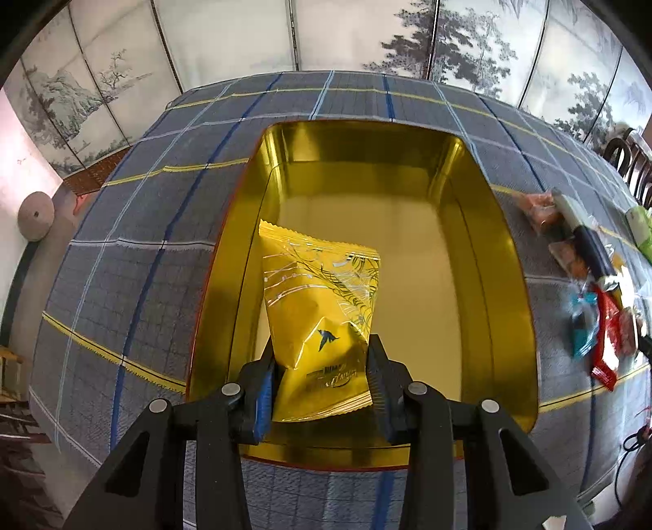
Find the depth of the surface at [222, 379]. Round it. Don't use digits.
Answer: Thirteen centimetres
Depth reading at the open gold tin at [509, 260]? Round it. Don't use digits.
Answer: Twelve centimetres
I'm trying to figure out if the yellow snack packet at [322, 293] or the surface at [460, 134] is closer to the camera. Which?
Answer: The yellow snack packet at [322, 293]
How far does the surface at [435, 392] lie from the point of view of this shot? Round it. Don't use digits.
Answer: Seven centimetres
If I'm looking through this camera, how far away is the surface at [452, 221]? Round it. Don't use digits.
Answer: Nineteen centimetres
depth of the surface at [424, 398]
Round it. Don't use digits.
Answer: Seven centimetres
Quick one: depth of the surface at [304, 225]? Round it. Don't use digits.
Answer: Nineteen centimetres
